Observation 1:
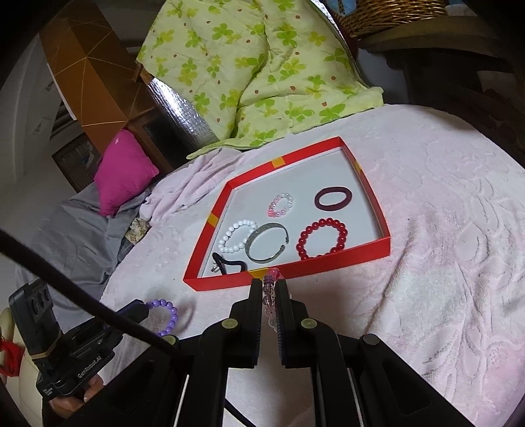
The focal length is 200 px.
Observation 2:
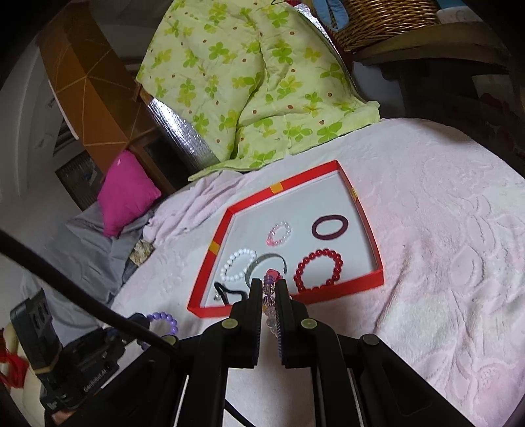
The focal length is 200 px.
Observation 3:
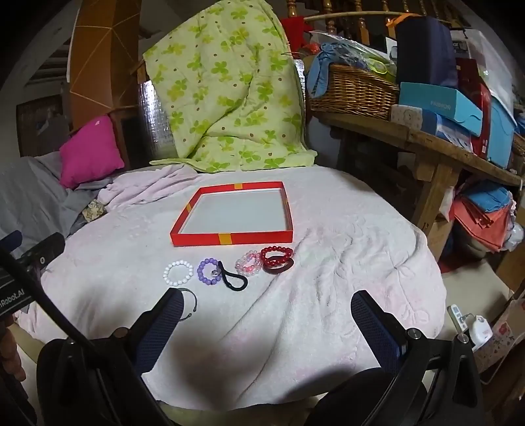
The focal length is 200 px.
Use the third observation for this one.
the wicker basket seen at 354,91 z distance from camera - 600 millimeters.
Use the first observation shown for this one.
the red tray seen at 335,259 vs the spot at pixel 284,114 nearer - The red tray seen at 335,259.
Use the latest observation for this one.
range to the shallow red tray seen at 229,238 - 400 millimeters.
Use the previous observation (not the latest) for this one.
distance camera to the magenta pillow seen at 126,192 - 773 millimeters.
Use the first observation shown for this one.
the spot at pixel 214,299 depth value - 255 millimeters.
